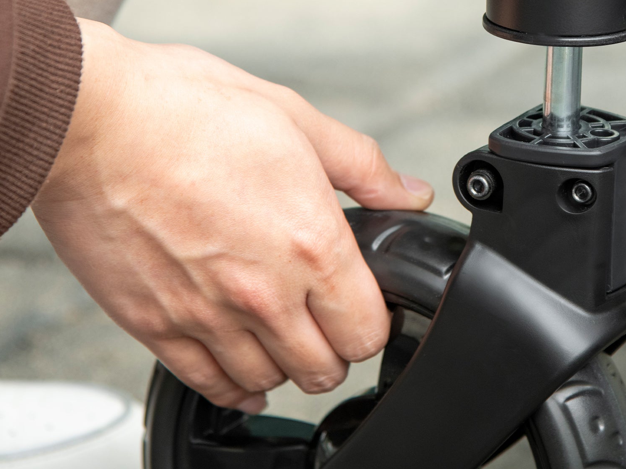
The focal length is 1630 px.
- the metal rod aperture needed: 1.1 centimeters
